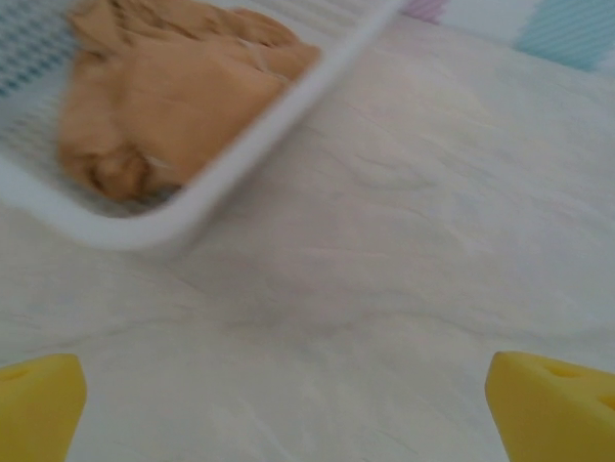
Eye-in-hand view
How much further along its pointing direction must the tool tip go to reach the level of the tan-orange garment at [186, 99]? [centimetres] About 17.4 cm, forward only.
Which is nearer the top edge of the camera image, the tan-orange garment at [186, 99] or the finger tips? The tan-orange garment at [186, 99] is nearer the top of the camera image than the finger tips.
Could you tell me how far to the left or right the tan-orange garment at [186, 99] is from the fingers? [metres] Just about 0.056 m left.
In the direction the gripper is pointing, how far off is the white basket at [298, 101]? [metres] The white basket at [298, 101] is 0.147 m ahead.
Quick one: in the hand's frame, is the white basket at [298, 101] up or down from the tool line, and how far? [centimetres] Move 3.8 cm up.
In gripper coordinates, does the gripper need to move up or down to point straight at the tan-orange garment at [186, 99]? It's up in the gripper's frame.
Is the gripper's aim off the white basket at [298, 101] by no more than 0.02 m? No
